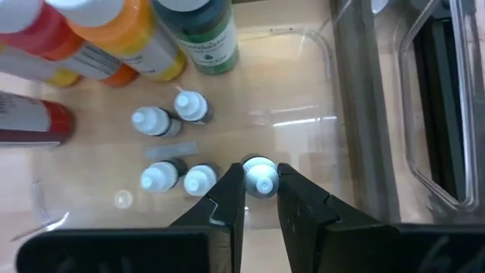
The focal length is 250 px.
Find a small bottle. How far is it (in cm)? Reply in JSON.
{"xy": [154, 121], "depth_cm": 14.6}
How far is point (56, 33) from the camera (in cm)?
11.6
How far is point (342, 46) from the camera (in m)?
0.174
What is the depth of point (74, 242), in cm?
3.4
